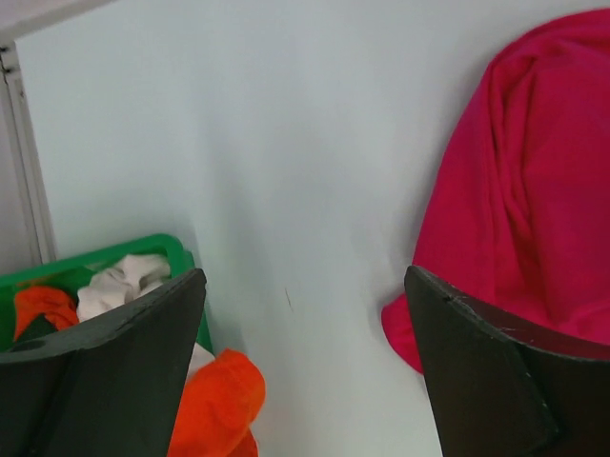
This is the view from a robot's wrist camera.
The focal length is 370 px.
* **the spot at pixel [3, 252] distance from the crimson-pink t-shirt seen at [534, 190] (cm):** 56.8
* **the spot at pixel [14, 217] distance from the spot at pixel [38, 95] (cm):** 15.5
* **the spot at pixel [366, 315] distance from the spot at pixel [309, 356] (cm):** 7.1
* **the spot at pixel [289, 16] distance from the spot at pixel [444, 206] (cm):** 26.3
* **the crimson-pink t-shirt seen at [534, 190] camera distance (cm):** 30.2
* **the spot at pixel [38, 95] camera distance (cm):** 43.7
